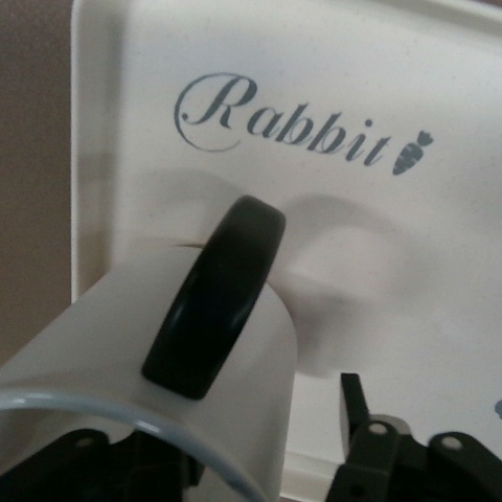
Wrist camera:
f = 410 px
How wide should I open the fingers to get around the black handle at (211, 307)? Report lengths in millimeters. The physical width of the black handle at (211, 307) comes out to 15 millimeters.
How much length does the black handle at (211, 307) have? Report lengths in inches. Taking its longest dimension, the black handle at (211, 307) measures about 2.0 inches.
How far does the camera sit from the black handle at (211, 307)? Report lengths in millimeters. The black handle at (211, 307) is at a depth of 85 millimeters.
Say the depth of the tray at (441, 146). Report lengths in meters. From where the picture was taken, the tray at (441, 146) is about 0.134 meters away.
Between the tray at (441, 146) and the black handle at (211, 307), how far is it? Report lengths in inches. A straight line from the black handle at (211, 307) to the tray at (441, 146) would be 3.7 inches long.
